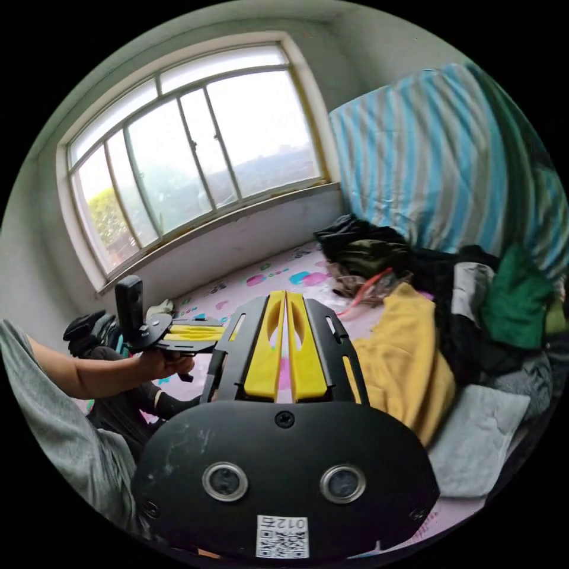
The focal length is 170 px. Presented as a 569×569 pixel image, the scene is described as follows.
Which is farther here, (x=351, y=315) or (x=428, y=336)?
(x=351, y=315)

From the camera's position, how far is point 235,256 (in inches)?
56.05

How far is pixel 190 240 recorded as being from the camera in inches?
48.40

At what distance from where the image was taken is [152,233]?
4.085 feet

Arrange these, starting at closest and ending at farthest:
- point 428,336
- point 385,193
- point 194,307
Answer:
1. point 428,336
2. point 385,193
3. point 194,307

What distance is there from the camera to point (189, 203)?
1250 mm

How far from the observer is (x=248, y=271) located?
1.404 meters

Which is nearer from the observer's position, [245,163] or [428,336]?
[428,336]

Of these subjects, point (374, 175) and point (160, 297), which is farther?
point (160, 297)

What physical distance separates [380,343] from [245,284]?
3.321 ft

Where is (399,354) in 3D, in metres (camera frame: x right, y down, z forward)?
(0.320, 0.181, 0.383)

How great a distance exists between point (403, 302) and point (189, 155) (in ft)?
6.034

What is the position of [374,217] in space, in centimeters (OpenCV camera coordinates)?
(63.5, -52.0, 103.2)

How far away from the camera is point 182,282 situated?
1380 millimetres

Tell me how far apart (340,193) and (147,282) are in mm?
2008

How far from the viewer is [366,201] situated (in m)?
1.053

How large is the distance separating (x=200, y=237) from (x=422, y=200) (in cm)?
155.6

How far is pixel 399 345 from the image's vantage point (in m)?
0.406

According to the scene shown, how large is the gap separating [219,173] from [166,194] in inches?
20.42

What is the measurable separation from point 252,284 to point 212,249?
514 mm

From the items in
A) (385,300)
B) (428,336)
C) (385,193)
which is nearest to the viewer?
(428,336)

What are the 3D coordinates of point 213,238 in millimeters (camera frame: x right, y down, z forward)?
(-614, -430, 1286)

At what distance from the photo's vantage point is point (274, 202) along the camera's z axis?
4.200 feet
